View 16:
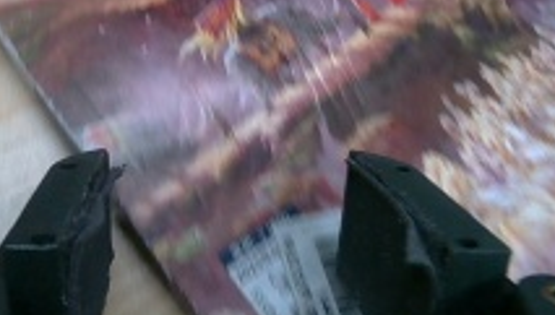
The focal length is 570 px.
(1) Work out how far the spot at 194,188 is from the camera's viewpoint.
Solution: approximately 11.1 centimeters
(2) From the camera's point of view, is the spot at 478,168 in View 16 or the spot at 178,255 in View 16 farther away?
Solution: the spot at 478,168 in View 16
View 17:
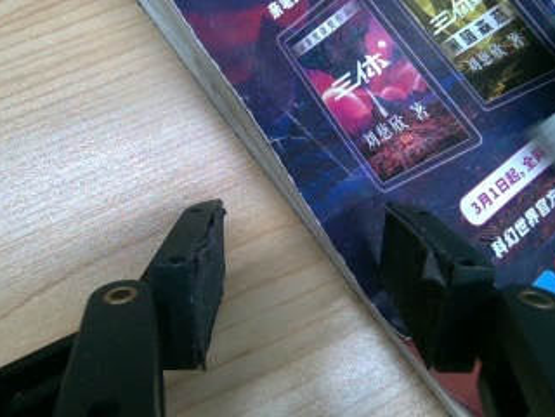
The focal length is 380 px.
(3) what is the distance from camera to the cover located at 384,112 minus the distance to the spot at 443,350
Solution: approximately 4.9 centimeters
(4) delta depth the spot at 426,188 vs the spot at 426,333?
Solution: approximately 3.0 centimeters
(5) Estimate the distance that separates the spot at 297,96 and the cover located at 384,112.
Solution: approximately 2.9 centimeters
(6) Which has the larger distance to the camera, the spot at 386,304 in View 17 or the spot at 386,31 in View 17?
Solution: the spot at 386,31 in View 17
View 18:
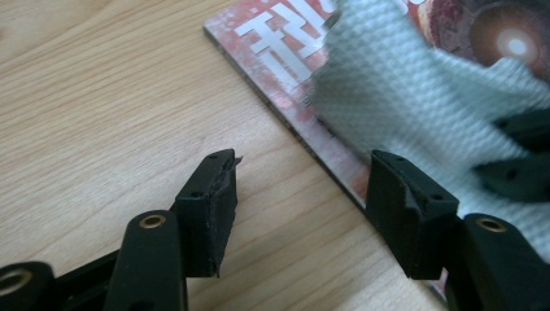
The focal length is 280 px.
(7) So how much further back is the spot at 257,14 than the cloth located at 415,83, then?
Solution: approximately 4.2 centimeters
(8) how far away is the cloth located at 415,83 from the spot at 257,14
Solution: approximately 8.3 centimeters
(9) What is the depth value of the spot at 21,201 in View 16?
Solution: approximately 10.5 centimeters
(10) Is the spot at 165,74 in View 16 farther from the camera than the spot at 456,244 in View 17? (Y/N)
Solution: Y
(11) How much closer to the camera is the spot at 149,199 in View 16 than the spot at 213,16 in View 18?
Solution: 2.8 centimeters
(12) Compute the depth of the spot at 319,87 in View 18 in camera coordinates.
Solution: approximately 10.0 centimeters
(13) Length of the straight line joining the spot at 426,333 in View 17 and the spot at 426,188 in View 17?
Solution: approximately 4.4 centimeters
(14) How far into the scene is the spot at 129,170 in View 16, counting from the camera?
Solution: approximately 11.1 centimeters
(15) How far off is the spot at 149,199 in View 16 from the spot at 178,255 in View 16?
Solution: approximately 1.3 centimeters
